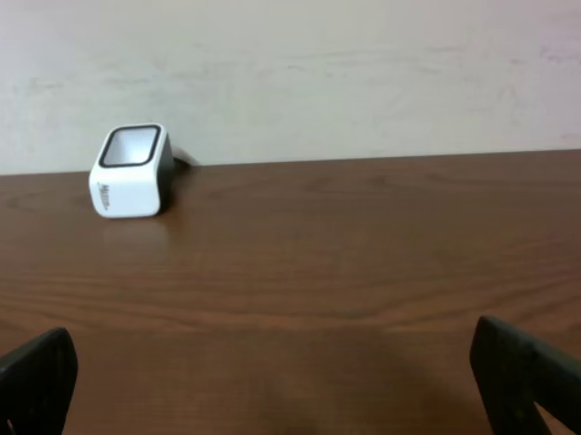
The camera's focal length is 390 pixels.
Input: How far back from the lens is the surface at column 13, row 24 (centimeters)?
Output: I'd say 51.6 centimeters.
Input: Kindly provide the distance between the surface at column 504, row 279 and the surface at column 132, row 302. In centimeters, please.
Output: Around 33.8 centimeters.
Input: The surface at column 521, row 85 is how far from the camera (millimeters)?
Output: Estimated at 532 millimeters.
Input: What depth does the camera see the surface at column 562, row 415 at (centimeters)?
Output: Around 7.0 centimeters.
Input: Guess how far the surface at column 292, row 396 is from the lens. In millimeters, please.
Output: The camera is 271 millimeters from the surface at column 292, row 396.
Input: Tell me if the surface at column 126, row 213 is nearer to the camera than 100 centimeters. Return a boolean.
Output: True
